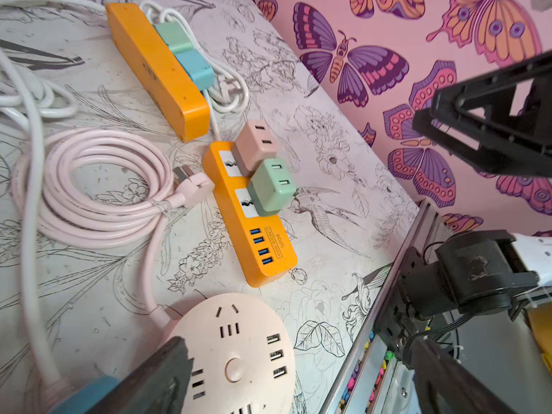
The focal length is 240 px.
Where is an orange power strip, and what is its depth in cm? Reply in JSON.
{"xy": [262, 244], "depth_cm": 25.0}
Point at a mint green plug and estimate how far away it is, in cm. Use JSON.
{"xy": [272, 186], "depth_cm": 24.3}
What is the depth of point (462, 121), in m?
0.157
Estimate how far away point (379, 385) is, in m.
0.285
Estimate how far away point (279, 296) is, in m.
0.265
